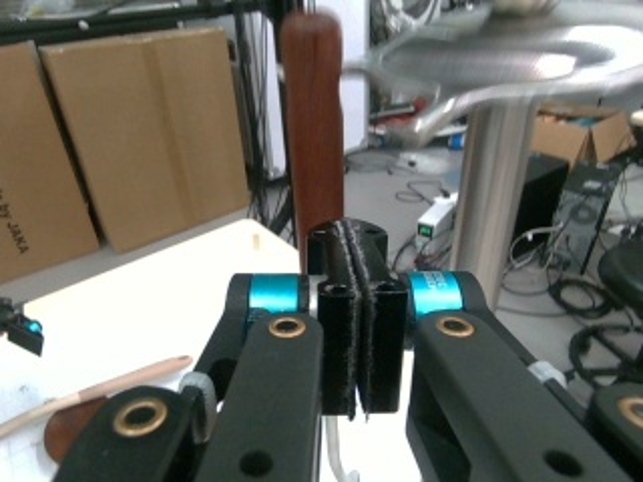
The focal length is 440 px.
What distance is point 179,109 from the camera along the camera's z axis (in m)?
1.92

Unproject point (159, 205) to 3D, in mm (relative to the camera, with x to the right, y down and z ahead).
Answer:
(-766, -166, 2028)

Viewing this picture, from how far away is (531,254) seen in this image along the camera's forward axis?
5.695 feet

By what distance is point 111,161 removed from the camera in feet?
5.98

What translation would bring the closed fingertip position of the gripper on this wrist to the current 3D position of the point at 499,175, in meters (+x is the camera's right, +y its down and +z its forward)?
(0.053, -0.027, 0.027)

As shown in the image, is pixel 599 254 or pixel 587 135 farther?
pixel 587 135

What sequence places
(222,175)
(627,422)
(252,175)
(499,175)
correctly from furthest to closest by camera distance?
(252,175)
(222,175)
(499,175)
(627,422)

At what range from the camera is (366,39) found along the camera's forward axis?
2.47 meters

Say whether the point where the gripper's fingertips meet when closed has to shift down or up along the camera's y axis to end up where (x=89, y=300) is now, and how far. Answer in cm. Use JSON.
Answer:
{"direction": "down", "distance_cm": 8.7}

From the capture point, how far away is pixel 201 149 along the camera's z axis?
81.02 inches

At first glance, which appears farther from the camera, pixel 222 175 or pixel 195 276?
pixel 222 175

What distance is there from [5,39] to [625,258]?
1544 millimetres

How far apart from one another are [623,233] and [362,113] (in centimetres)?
152.2

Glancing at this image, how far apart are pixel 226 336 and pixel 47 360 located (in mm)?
611

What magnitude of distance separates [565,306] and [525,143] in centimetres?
163.3

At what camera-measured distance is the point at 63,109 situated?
1.66 metres

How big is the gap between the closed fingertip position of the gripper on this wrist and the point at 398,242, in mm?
1909

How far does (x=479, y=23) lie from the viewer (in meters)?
0.12

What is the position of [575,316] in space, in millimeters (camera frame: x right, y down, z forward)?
(856, 255, 1517)

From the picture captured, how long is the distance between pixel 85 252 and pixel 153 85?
2.727ft

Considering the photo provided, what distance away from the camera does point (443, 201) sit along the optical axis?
2.04 meters

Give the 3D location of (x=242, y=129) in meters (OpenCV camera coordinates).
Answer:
(-0.406, -0.567, 2.203)

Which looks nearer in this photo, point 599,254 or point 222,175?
point 599,254

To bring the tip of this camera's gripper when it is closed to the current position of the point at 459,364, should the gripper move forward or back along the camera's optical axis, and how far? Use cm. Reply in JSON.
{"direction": "back", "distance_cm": 5.0}

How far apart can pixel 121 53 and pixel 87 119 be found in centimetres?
29.9

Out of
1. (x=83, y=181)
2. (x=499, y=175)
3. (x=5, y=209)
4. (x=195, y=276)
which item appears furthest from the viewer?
(x=83, y=181)

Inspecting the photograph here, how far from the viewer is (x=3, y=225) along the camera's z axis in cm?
172.4
